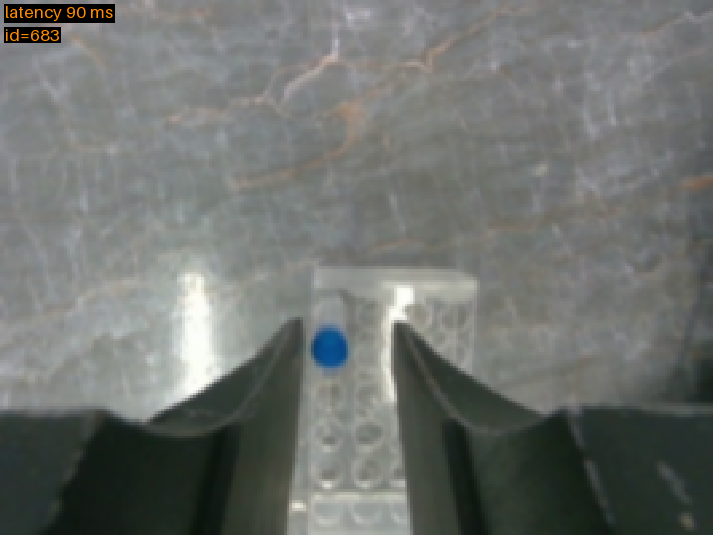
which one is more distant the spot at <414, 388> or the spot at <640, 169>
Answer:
spot at <640, 169>
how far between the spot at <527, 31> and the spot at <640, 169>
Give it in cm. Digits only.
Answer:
9.5
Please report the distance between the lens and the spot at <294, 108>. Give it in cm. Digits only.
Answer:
21.8
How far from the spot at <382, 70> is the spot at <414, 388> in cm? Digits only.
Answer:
17.4
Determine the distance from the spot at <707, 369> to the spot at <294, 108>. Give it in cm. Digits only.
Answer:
27.2
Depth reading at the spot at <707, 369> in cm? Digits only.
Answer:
24.7
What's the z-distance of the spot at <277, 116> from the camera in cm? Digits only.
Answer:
21.8
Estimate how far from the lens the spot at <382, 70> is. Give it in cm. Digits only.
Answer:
21.8
